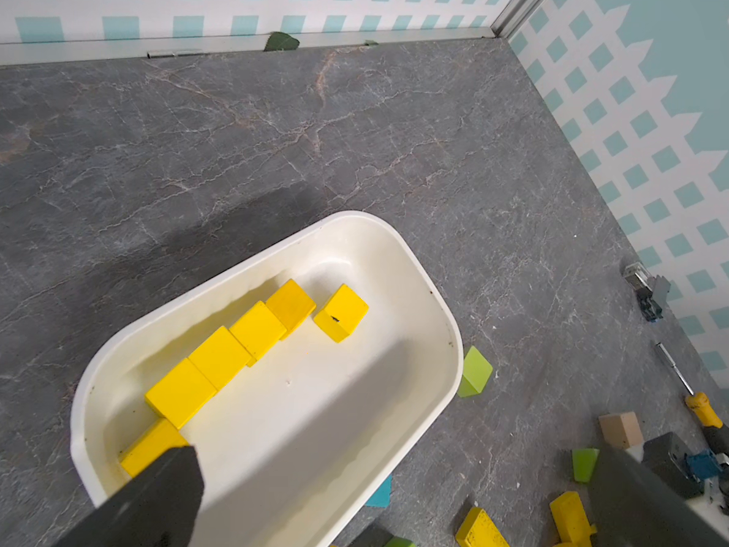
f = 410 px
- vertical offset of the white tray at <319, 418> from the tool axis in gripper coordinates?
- down: 173 millimetres
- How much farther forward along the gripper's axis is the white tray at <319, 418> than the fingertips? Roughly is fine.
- 165 millimetres
